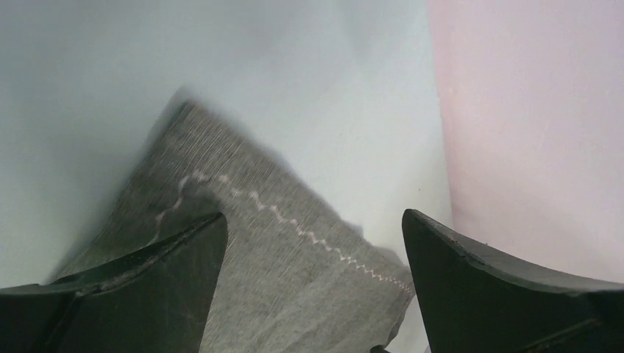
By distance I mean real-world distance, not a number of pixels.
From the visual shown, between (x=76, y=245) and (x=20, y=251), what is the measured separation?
1.4 cm

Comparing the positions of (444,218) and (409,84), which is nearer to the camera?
(409,84)

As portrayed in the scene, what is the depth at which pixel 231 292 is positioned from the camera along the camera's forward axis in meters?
0.18

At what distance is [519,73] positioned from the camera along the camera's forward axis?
215mm

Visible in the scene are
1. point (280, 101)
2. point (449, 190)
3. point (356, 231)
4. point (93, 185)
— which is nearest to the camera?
point (93, 185)

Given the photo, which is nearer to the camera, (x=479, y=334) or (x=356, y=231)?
(x=479, y=334)

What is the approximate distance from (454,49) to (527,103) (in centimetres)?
6.7

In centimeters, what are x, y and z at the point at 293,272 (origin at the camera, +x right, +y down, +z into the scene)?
(-1.3, 6.5, 21.5)

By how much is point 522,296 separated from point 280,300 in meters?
0.18

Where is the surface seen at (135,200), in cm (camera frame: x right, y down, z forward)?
(-6.6, 0.8, 11.7)

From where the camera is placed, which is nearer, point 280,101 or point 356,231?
point 280,101

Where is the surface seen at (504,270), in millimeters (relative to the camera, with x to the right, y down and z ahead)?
(47, 23, 77)

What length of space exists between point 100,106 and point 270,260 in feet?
0.41

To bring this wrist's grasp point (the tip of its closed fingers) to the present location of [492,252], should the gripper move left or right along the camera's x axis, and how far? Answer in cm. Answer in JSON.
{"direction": "right", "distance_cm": 5.4}

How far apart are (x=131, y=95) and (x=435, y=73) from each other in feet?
0.76

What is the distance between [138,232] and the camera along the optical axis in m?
0.12

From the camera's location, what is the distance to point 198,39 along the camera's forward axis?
11.2cm

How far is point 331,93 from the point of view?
6.87 inches

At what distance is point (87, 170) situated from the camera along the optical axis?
0.335 feet

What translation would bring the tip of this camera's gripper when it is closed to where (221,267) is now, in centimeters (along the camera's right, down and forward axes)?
(-4.6, 2.9, 1.4)

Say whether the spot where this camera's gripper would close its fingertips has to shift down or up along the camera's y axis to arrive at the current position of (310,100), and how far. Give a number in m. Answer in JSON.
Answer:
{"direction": "up", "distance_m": 0.058}

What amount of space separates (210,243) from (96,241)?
0.136ft

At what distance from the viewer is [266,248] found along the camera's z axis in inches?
7.25

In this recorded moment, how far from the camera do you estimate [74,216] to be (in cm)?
10.4

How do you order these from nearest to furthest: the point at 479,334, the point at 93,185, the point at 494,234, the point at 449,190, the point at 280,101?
the point at 479,334, the point at 93,185, the point at 280,101, the point at 449,190, the point at 494,234

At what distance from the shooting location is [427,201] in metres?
0.37

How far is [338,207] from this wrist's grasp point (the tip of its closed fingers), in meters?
0.08
